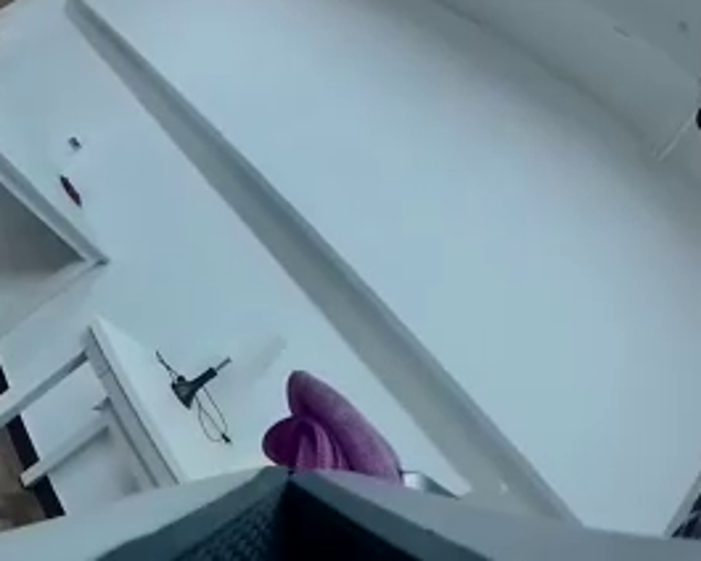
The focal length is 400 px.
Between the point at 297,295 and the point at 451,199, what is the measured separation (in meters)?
0.676

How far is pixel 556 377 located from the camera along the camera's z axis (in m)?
1.255

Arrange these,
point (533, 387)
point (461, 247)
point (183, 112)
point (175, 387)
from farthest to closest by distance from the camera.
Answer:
point (183, 112)
point (461, 247)
point (533, 387)
point (175, 387)

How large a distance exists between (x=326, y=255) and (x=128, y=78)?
166.1 cm

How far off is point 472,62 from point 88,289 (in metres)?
2.060

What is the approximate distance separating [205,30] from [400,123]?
1.262 metres

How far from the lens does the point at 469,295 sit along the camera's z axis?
1347mm

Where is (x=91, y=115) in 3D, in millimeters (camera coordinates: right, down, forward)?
(-1396, -928, 1813)

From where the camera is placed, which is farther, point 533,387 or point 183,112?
point 183,112

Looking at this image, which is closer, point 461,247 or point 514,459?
point 514,459

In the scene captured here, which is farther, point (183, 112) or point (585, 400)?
point (183, 112)

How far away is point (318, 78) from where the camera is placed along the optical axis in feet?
5.727

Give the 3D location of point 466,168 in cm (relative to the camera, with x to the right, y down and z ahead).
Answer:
(47.0, -44.4, 156.9)

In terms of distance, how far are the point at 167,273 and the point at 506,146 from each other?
148.2 centimetres

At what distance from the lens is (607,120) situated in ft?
5.704

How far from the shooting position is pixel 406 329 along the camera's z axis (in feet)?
4.258

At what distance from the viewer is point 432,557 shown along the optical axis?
0.067 metres

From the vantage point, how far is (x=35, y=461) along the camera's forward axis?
110.1 centimetres

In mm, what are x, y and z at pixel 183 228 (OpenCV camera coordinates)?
(-678, -215, 1535)

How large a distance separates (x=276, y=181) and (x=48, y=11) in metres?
2.952

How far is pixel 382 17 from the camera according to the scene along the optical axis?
197.4 centimetres

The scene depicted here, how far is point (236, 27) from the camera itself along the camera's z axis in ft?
6.277

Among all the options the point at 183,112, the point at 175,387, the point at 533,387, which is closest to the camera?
the point at 175,387
